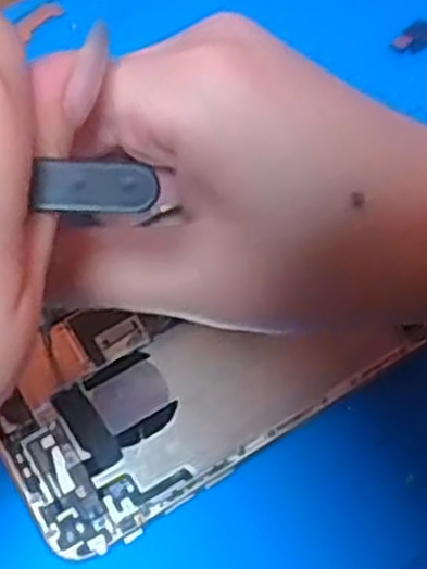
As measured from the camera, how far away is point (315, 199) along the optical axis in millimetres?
173

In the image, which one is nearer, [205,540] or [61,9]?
[205,540]

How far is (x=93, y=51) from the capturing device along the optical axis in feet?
0.52

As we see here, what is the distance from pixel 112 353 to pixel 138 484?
0.04 m

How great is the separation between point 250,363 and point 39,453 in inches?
2.52

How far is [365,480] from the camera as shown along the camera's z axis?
0.797 ft

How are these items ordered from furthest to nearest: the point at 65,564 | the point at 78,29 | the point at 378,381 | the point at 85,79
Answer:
the point at 78,29 → the point at 378,381 → the point at 65,564 → the point at 85,79

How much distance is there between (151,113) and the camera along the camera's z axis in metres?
0.17

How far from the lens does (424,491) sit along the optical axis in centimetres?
24.2

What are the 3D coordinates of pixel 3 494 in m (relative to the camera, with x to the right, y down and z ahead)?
(-0.055, 0.055, 0.233)

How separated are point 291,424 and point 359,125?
9.4 centimetres

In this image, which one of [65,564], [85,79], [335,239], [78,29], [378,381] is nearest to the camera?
[85,79]

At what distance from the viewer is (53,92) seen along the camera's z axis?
0.491ft

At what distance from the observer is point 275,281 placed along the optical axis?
0.18m

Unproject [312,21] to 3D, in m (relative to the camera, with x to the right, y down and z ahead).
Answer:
(0.037, -0.098, 0.314)

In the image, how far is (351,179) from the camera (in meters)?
0.17

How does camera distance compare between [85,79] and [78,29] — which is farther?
[78,29]

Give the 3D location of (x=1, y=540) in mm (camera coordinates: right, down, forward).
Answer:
(-55, 66, 230)

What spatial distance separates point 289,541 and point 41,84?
14.3cm

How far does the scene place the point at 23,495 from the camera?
0.23 metres

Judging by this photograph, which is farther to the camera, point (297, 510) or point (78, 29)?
point (78, 29)

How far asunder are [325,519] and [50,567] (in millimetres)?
73

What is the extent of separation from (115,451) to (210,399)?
0.099 ft
